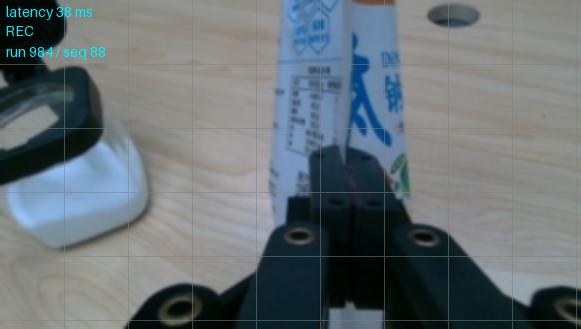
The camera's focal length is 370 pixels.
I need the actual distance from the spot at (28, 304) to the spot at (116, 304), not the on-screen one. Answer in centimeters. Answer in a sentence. Measured in 3D, the distance from the spot at (28, 304) to the spot at (116, 304) is 5.6 centimeters.
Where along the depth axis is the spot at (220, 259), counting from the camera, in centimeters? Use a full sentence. The distance between the camera and the spot at (220, 259) comes out to 21.9 centimeters.
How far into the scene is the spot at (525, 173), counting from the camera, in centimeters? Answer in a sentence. Looking through the camera, the spot at (525, 173) is about 22.2 centimeters away.
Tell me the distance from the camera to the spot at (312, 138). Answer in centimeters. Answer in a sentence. In camera coordinates, the spot at (312, 138) has a depth of 13.8 centimeters.
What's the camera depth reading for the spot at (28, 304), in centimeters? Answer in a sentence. The distance between the lens and the spot at (28, 304) is 22.2 centimeters.
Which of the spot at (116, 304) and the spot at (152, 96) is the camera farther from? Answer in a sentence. Of the spot at (116, 304) and the spot at (152, 96), the more distant from the viewpoint is the spot at (152, 96).
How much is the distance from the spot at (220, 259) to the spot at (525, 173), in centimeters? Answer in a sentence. The distance of the spot at (220, 259) from the spot at (525, 173) is about 19.4 centimeters.
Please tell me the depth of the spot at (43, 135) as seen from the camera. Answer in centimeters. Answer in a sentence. The spot at (43, 135) lies at roughly 19.0 centimeters from the camera.
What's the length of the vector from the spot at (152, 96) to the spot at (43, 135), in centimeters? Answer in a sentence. The spot at (43, 135) lies at a distance from the spot at (152, 96) of about 16.3 centimeters.
